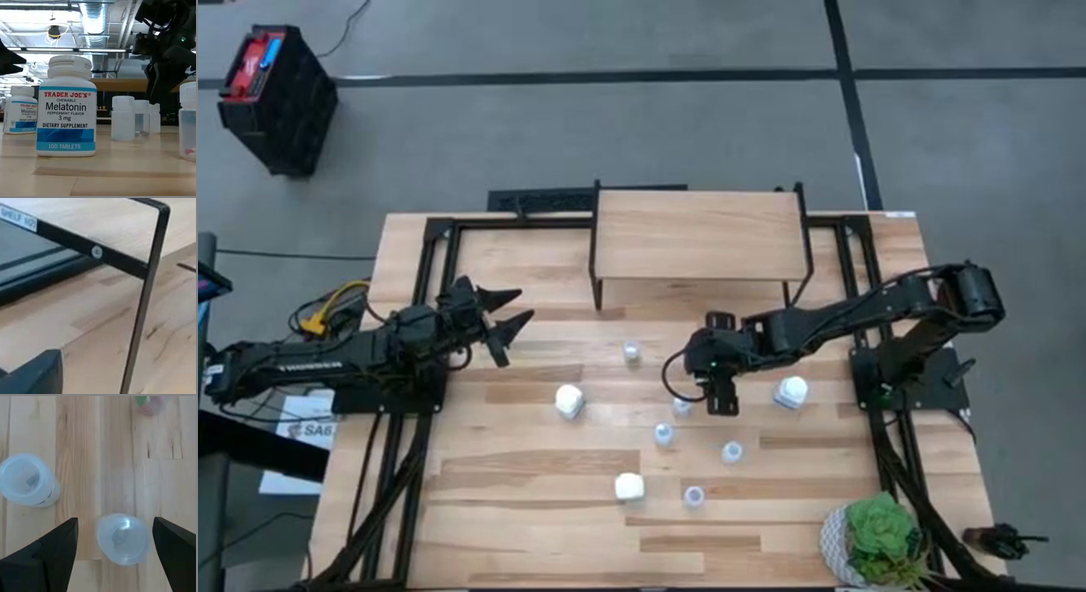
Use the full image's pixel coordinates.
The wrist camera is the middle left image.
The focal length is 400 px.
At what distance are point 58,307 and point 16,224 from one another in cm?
20.1

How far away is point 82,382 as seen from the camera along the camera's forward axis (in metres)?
0.36

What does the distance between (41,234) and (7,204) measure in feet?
0.12

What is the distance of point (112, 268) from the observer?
601 millimetres

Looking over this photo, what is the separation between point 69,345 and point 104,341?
0.04 metres

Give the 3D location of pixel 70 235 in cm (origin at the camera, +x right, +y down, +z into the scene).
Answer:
(-1.7, -3.9, 25.9)

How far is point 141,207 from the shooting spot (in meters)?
0.34

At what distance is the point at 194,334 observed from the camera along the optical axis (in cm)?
46.5

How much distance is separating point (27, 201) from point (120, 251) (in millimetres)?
102

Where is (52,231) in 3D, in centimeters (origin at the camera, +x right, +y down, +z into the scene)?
(-3.0, -4.2, 26.6)

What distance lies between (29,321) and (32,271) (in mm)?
94

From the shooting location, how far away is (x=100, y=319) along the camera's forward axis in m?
0.46

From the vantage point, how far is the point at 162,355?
41.4 centimetres

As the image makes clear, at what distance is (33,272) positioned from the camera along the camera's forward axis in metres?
0.51

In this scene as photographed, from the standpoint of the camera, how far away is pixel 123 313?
485mm

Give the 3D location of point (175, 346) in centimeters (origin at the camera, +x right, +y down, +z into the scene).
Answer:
(8.5, 5.5, 43.3)

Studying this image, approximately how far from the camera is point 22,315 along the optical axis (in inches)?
17.44
